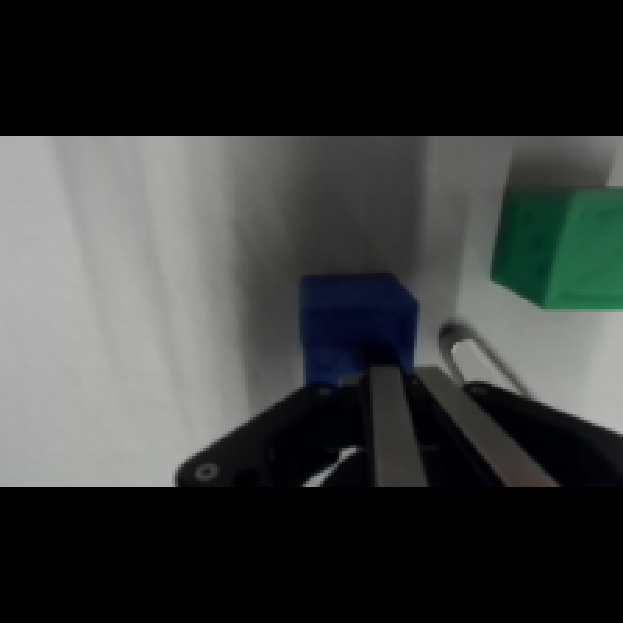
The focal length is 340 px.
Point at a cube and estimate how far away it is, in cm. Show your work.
Position in the image: (357, 324)
Endpoints: (301, 329), (415, 329)
Size in pixels = 415 - 301 = 114 px
Actual size ≈ 5.4 cm
Depth = focal length * actual size / size in pixels = 340 * 5.4 / 114 = 16.1 cm
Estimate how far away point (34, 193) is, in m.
0.18
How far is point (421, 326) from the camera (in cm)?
21.5
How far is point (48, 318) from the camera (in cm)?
20.8
